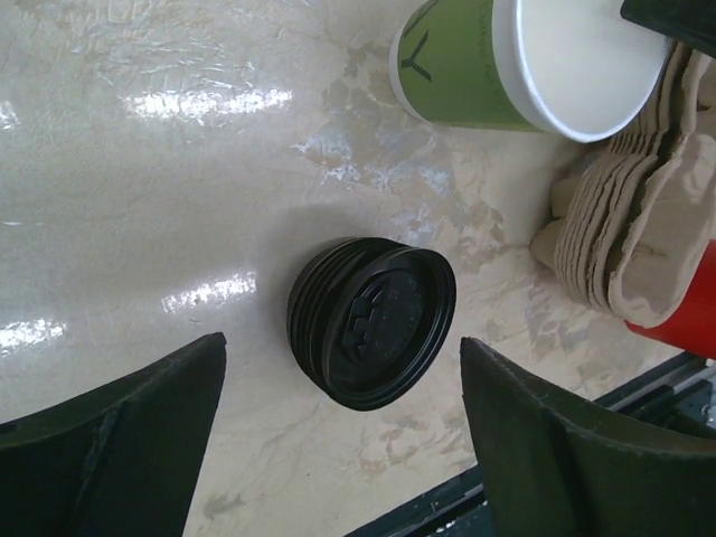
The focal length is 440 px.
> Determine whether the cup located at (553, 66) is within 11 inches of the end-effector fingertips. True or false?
True.
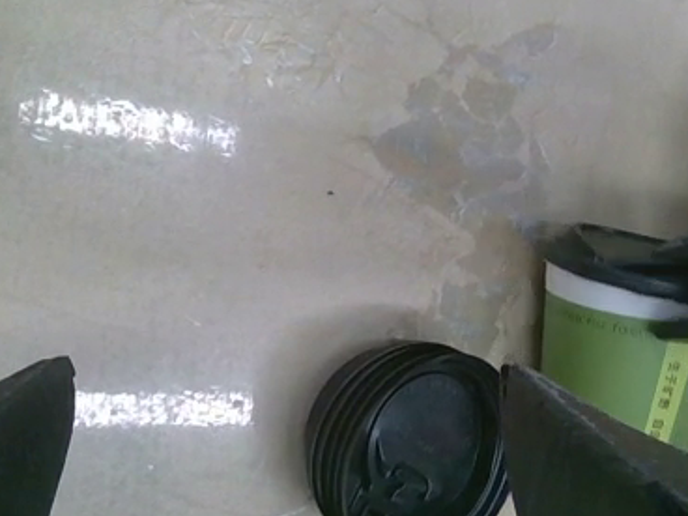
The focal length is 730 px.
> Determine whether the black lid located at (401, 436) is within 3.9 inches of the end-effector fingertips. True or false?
False.
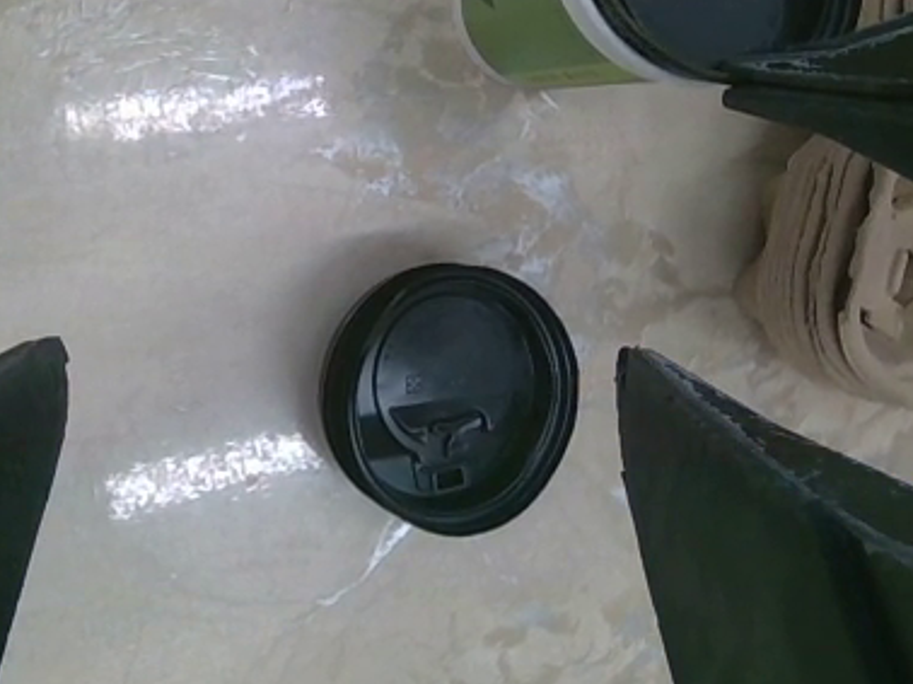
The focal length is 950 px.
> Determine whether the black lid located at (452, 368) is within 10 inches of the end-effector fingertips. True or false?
True.
